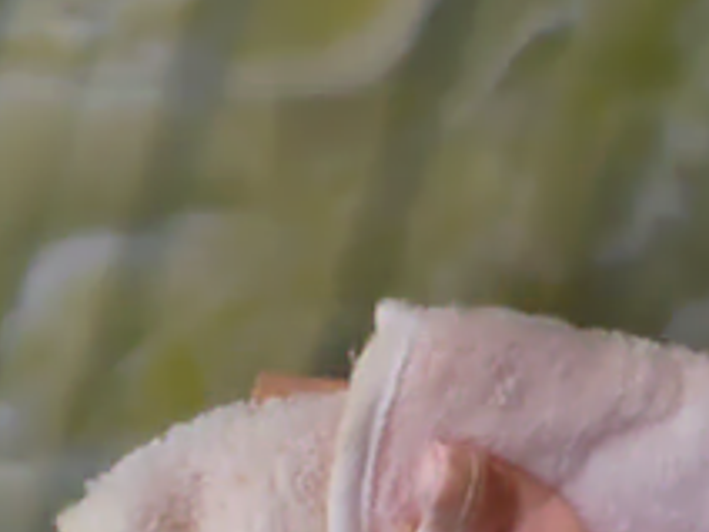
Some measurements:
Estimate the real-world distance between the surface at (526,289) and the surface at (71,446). 88 millimetres
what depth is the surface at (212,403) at 277 millimetres
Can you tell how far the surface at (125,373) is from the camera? 278 millimetres
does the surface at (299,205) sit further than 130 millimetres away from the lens yes
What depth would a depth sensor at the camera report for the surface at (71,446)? 279 millimetres
